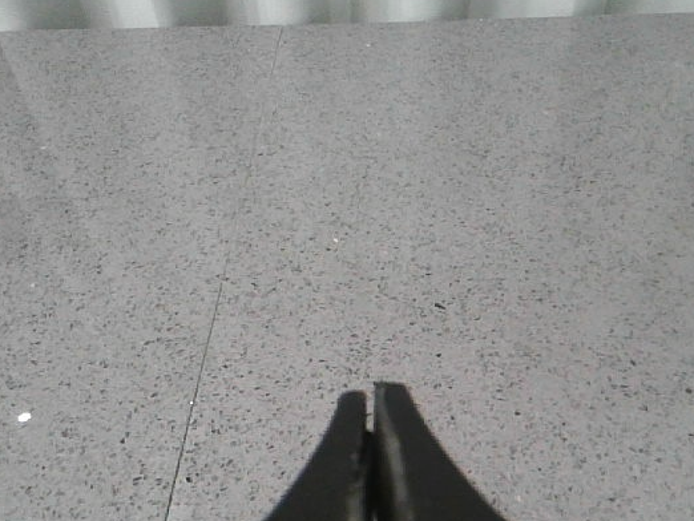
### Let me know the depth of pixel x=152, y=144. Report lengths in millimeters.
487 mm, roughly.

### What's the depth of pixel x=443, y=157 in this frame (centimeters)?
The camera is 45.8 cm from pixel x=443, y=157.

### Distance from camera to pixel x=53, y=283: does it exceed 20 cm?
yep

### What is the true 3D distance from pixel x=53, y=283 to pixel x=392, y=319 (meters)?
Around 0.197 m, point to point.

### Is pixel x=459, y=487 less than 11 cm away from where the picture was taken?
yep

